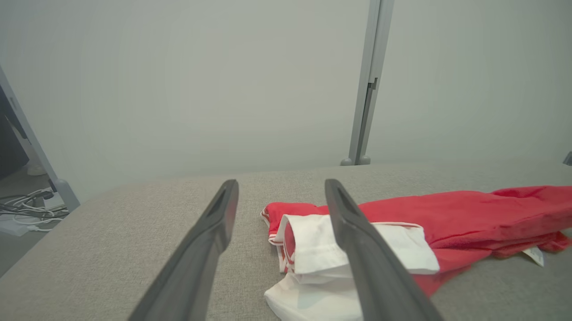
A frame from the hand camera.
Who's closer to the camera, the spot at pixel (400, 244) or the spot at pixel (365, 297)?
The spot at pixel (365, 297)
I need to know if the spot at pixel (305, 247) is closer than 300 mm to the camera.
Yes
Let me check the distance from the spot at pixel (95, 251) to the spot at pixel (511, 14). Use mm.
1114 mm
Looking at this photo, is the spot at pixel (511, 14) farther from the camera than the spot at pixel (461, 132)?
No
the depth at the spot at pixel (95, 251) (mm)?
269 mm
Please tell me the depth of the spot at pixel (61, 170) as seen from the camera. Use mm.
673 mm
